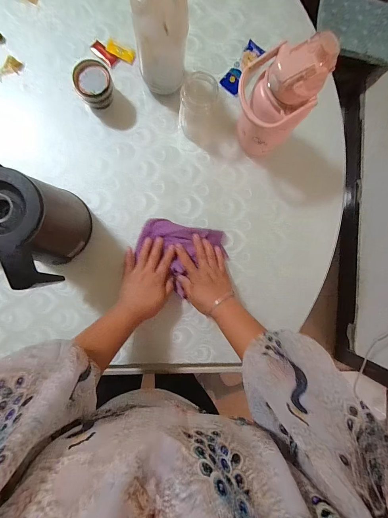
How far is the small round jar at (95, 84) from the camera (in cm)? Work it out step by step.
Endpoints: (93, 59), (93, 109)
Actual span: about 9.7 cm
Apparent span = 109 - 59 = 50 px
Focal length: about 260 px
Distance = focal length * actual span / apparent span = 260 * 9.7 / 50 = 50.4 cm
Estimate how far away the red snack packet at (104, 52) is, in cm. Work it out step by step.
Endpoints: (92, 43), (116, 65)
Actual span: about 6.6 cm
Apparent span = sqrt((116 - 92)^2 + (65 - 43)^2) = 33 px
Distance = focal length * actual span / apparent span = 260 * 6.6 / 33 = 52.0 cm
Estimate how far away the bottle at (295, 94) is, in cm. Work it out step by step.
Endpoints: (335, 35), (238, 140)
Actual span: about 24.1 cm
Apparent span = sqrt((335 - 238)^2 + (140 - 35)^2) = 143 px
Distance = focal length * actual span / apparent span = 260 * 24.1 / 143 = 43.8 cm
